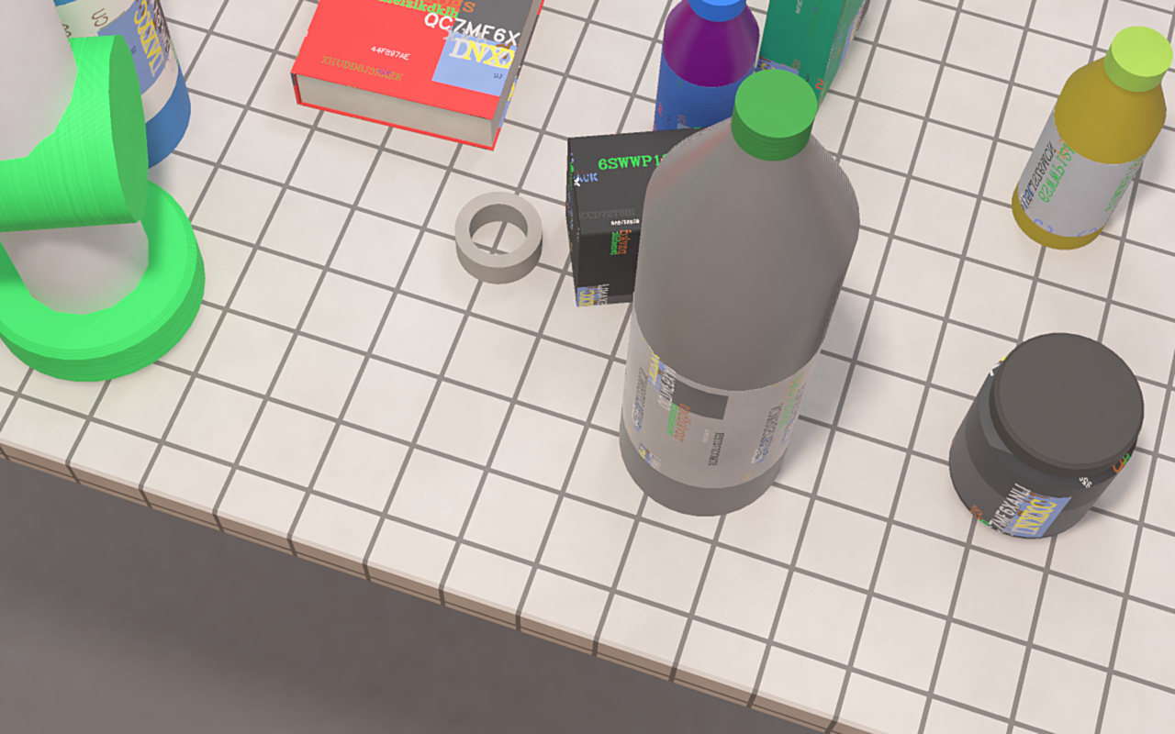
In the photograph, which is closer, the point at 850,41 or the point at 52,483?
the point at 850,41

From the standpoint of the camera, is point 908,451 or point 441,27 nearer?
point 908,451

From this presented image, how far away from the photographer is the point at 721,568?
0.884 m

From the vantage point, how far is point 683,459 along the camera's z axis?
834 millimetres

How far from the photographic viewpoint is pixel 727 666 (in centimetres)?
86.2

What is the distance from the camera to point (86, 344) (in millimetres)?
890

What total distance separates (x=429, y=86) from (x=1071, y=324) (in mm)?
378

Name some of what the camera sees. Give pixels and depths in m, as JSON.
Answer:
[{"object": "bottle", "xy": [732, 299], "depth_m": 0.684}]

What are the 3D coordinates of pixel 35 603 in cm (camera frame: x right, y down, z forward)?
(-56.2, 24.0, 176.6)

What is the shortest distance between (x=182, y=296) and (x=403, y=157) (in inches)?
6.14

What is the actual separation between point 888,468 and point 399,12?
0.376 metres

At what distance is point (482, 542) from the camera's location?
0.886 meters

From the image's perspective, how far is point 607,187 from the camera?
888mm

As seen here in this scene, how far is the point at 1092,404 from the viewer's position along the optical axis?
824mm

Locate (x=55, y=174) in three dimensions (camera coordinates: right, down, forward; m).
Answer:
(-0.236, -0.085, 0.772)

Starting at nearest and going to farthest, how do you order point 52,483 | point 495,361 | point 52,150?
1. point 52,150
2. point 495,361
3. point 52,483

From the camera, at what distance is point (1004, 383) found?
2.715 feet

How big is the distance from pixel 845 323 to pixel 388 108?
28.3cm
